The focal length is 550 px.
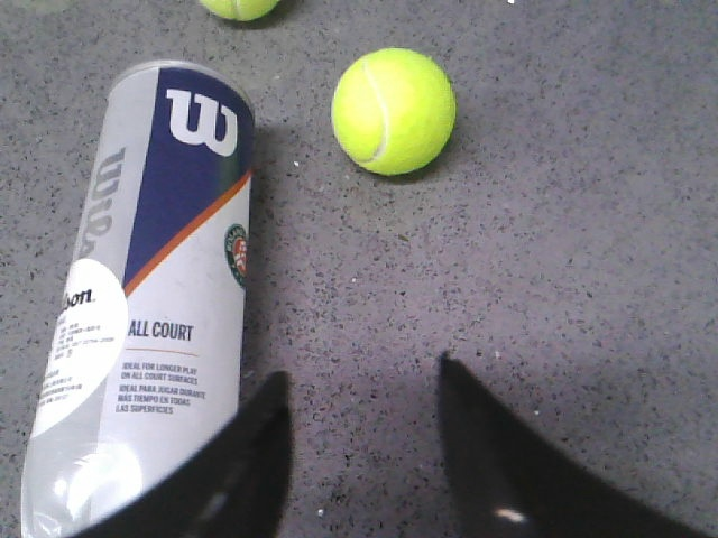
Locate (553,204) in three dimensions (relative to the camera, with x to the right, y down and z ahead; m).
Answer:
(0.113, -0.029, 0.316)

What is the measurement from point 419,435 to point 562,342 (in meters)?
0.087

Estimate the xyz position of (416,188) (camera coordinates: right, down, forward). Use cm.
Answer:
(3.6, -3.9, 32.2)

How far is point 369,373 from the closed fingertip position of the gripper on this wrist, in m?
0.156

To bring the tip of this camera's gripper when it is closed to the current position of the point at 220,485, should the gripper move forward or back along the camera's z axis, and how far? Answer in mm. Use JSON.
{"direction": "back", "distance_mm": 44}

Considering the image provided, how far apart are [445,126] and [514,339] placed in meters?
0.117

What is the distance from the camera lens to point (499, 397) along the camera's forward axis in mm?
264

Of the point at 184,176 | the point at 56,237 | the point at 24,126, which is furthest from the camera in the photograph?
the point at 24,126

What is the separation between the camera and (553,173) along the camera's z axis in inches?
12.87

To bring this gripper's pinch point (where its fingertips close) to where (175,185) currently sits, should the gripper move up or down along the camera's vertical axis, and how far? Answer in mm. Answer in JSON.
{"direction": "up", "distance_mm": 62}

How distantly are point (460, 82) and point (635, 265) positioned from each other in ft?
0.518

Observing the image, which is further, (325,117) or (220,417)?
(325,117)

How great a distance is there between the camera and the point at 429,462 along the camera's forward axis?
250mm

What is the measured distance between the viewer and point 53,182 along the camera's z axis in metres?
0.327

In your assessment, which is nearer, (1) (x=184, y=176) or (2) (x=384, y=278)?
(1) (x=184, y=176)

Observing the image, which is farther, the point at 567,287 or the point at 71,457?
the point at 567,287

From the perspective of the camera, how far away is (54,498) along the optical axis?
18.3 cm

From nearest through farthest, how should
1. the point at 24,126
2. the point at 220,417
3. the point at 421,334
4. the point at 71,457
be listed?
the point at 71,457
the point at 220,417
the point at 421,334
the point at 24,126

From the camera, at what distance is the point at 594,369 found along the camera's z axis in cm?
27.1

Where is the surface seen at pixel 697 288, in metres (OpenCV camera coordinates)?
(0.178, 0.017, 0.291)

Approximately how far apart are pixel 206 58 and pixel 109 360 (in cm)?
24.6

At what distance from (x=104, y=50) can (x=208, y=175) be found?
7.75 inches

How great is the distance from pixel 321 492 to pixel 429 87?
20.1 cm

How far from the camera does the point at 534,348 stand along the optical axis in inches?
10.86

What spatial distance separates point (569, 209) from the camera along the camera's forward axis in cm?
31.5

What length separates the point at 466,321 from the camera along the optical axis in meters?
0.283

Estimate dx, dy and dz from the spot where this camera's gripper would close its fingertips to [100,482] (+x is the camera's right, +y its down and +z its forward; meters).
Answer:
(-0.087, 0.043, 0.067)
